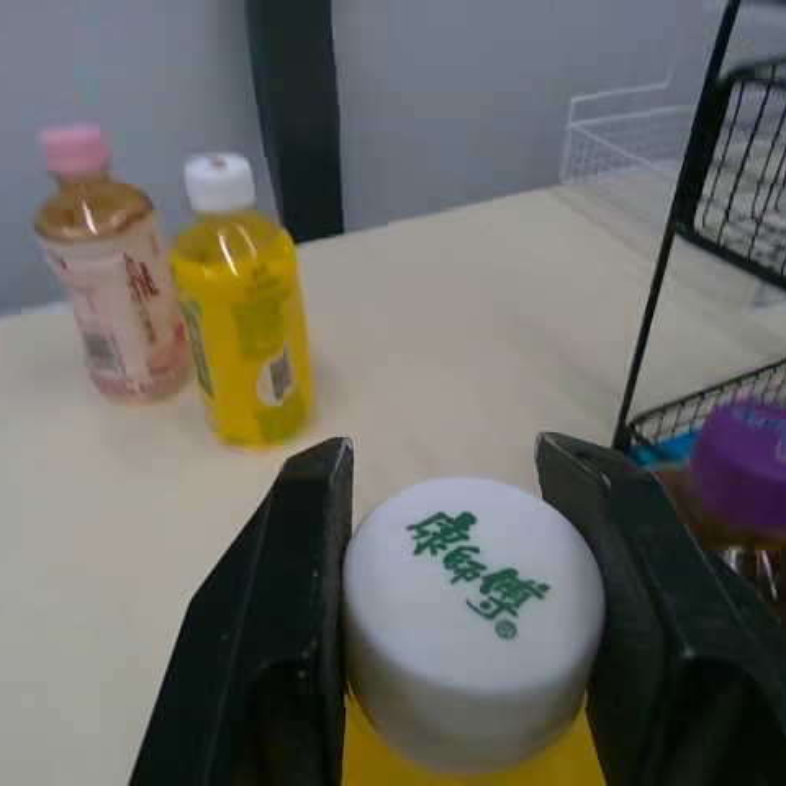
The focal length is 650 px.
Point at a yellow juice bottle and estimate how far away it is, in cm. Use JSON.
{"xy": [233, 262], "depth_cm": 29.5}
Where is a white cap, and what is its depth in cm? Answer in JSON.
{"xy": [474, 585], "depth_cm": 7.3}
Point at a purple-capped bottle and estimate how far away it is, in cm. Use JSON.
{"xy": [757, 475], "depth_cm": 14.4}
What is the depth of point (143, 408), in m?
0.397
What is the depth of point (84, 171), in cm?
32.5
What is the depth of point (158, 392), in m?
0.396
